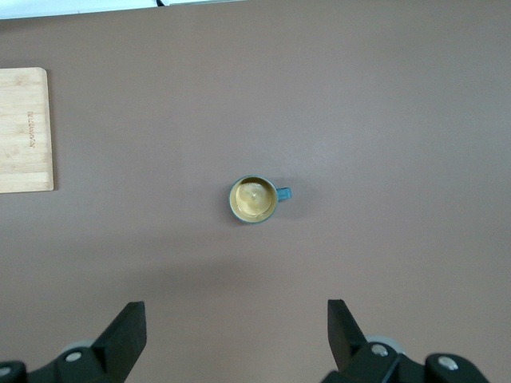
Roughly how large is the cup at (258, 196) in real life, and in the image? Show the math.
Actual size ≈ 8.7 cm
Endpoints: (248, 223), (266, 179)
Apparent size = √((266 - 248)² + (223 - 179)²) = 48 px
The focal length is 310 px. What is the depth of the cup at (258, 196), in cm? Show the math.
Depth = focal length · actual size / apparent size = 310 · 8.7 / 48 = 56.2 cm
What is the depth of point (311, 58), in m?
0.602
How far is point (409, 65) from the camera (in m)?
0.601
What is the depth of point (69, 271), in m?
0.617
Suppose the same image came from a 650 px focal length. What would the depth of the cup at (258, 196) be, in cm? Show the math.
Depth = focal length · actual size / apparent size = 650 · 8.7 / 48 = 117.8 cm
